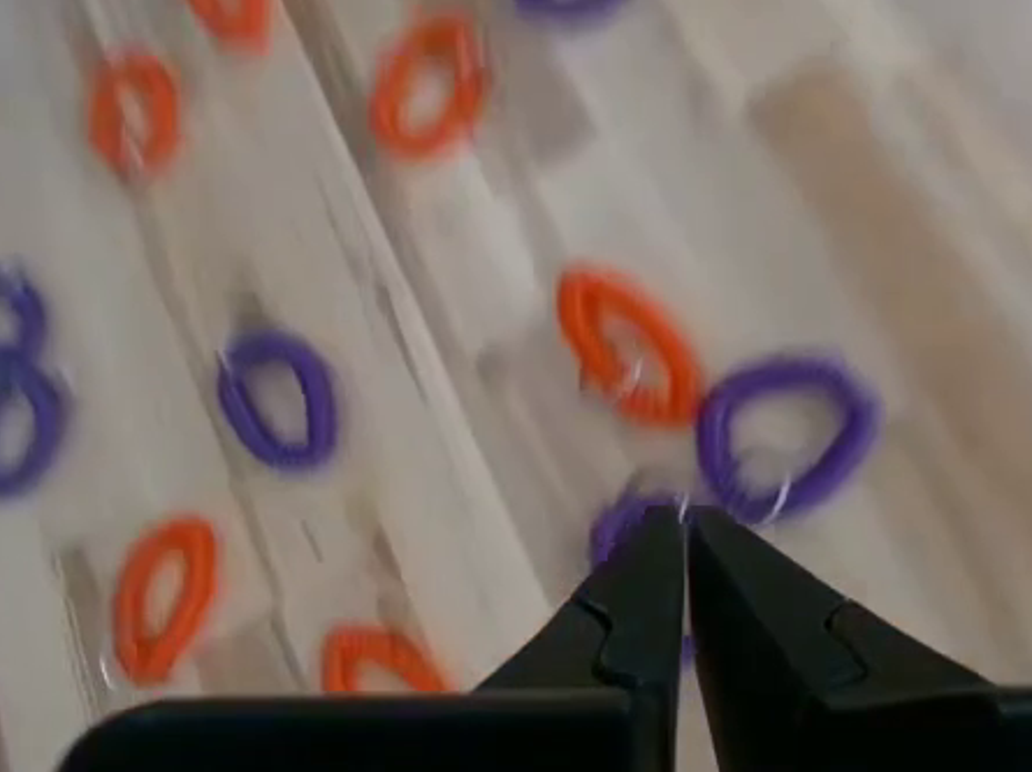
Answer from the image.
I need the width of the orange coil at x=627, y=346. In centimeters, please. Around 3.5cm, I'd say.
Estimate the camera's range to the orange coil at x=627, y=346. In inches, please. Estimated at 9.8in.
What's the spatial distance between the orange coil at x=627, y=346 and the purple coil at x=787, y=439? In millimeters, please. roughly 60mm
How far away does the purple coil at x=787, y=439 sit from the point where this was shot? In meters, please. I'd estimate 0.230m.
